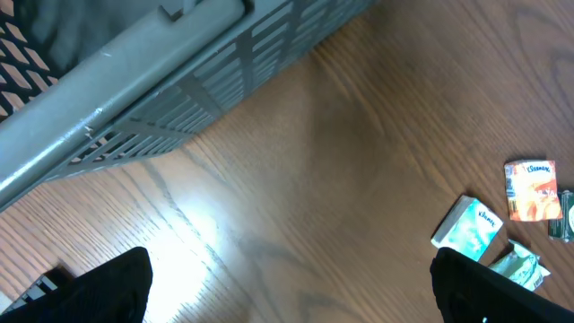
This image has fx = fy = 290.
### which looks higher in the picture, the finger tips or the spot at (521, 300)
The finger tips.

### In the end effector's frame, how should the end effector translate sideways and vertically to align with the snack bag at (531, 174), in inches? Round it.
12 in right / 4 in down.

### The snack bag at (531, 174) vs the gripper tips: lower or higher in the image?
Higher.

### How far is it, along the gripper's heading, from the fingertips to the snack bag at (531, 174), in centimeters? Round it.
24 cm.

